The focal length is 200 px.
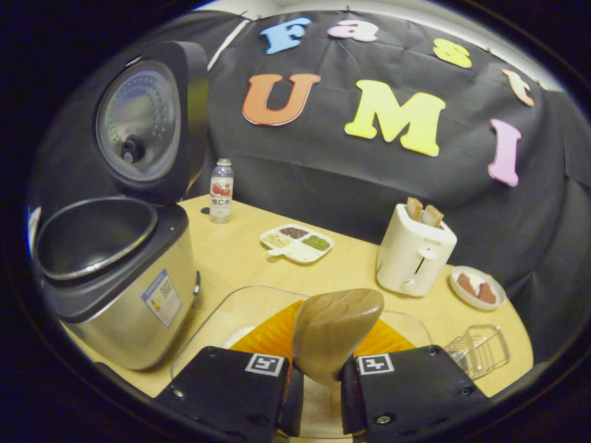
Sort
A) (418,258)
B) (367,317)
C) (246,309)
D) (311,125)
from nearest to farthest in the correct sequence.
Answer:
1. (367,317)
2. (246,309)
3. (418,258)
4. (311,125)

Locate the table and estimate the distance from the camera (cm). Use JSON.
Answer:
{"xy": [243, 253], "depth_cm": 43.5}

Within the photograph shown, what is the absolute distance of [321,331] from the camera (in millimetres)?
63

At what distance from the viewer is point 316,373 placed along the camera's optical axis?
0.065m

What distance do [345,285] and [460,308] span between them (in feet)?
0.947

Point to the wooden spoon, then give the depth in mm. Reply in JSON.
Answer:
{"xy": [334, 329], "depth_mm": 62}

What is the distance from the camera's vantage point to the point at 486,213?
19.27 inches

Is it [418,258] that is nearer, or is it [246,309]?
[246,309]

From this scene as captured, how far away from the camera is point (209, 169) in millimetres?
816

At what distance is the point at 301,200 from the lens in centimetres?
76.2

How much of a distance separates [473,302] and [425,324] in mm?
178

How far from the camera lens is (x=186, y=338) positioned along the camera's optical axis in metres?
0.193

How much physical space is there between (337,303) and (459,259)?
80.2 cm

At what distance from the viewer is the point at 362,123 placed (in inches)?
24.43

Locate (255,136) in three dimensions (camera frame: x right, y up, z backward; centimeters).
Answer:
(-17.0, 38.7, -73.6)

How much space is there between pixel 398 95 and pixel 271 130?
1.733ft

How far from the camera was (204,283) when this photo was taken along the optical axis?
12.29 inches

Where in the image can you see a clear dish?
(219, 317)

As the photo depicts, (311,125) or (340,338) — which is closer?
(340,338)

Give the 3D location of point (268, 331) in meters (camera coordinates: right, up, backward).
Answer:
(-0.017, -0.070, -0.096)
